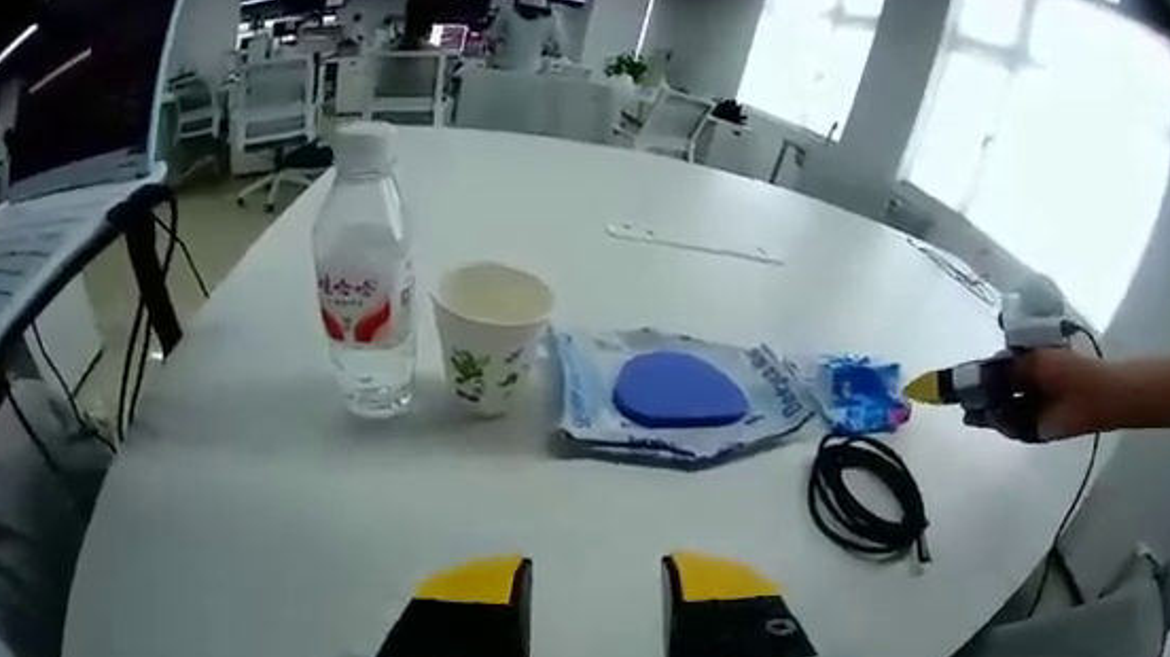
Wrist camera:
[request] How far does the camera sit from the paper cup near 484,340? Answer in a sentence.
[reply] The distance from the camera to the paper cup near 484,340 is 9.6 in.
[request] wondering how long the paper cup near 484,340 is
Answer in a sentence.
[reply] Taking its longest dimension, the paper cup near 484,340 measures about 3.6 in.
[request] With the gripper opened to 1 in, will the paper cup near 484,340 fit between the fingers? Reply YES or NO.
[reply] NO
